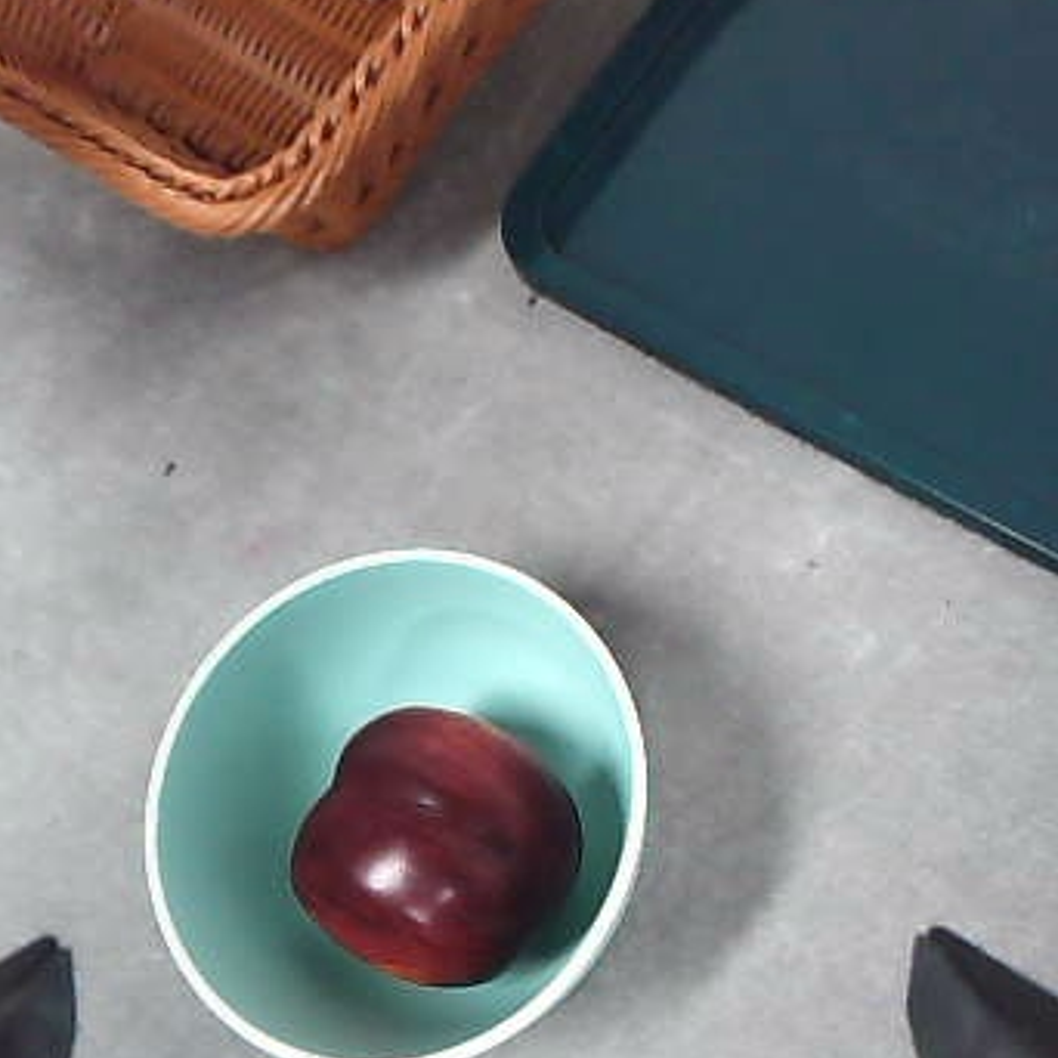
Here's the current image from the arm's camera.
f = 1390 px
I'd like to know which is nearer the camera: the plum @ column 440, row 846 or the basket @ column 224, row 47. the plum
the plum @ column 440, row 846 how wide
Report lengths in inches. 2.3 inches
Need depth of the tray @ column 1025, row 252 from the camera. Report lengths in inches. 14.4 inches
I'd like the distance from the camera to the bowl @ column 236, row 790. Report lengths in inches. 13.5 inches
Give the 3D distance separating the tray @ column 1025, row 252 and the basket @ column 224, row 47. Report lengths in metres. 0.268 metres
